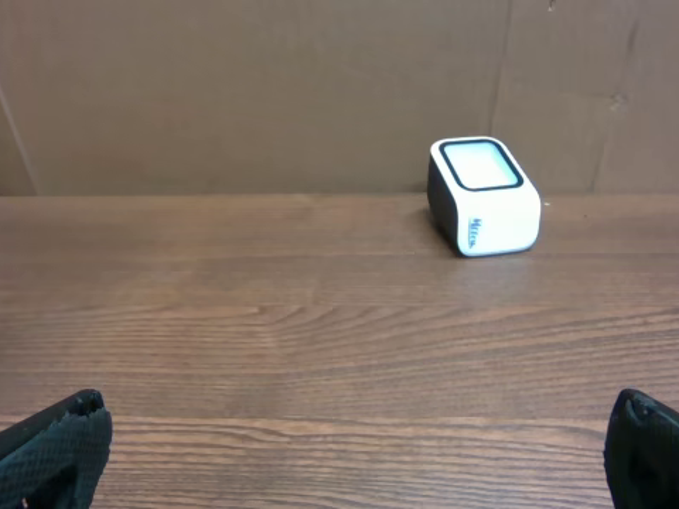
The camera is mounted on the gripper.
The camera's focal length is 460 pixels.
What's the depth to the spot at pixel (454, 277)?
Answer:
44.0 cm
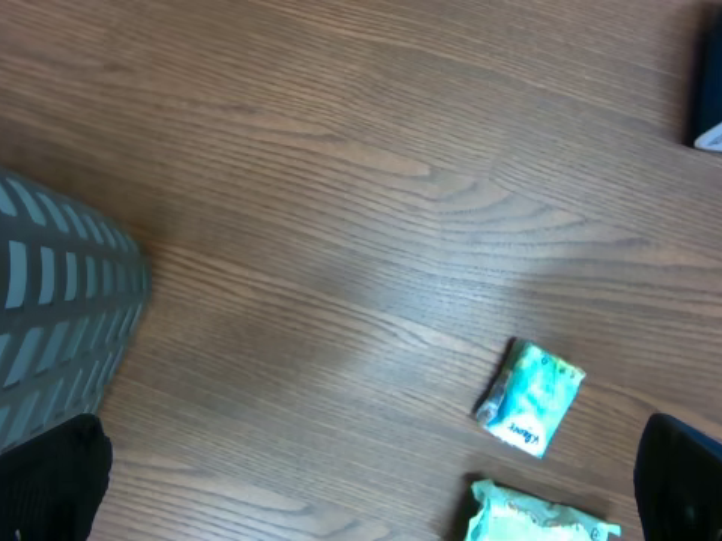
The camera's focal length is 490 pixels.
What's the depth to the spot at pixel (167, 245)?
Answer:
37.9 cm
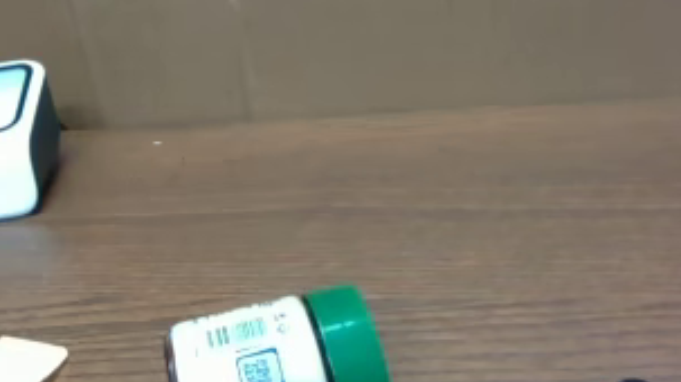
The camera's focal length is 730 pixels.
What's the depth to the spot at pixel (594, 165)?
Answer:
52.2 cm
